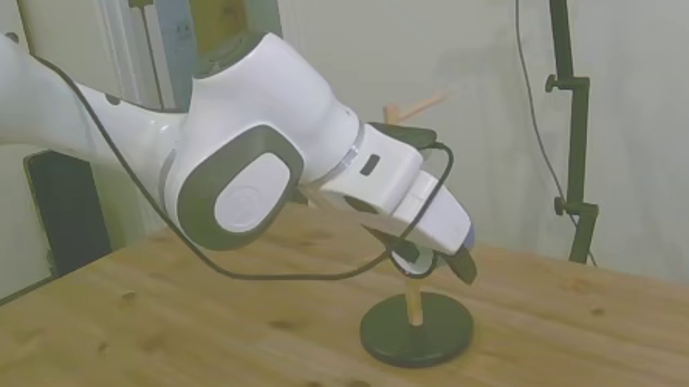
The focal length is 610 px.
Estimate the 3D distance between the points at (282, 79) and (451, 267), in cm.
26.7
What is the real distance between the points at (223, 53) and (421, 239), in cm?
24.4
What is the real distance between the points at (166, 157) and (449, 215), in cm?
24.8
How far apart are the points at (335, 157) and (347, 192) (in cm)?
3.2
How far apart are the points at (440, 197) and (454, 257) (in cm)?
10.5
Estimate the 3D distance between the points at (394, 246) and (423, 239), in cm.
13.2
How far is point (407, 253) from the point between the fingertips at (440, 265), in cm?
4.2
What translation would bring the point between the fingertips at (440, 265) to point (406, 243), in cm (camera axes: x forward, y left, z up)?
2.2, 3.5, 1.9
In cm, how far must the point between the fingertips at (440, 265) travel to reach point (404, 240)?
4.8
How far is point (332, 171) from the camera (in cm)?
53.0
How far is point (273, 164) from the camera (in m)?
0.48
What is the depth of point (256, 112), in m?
0.49
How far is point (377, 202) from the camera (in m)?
0.50
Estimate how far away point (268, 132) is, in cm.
48.4
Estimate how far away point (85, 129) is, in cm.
52.4
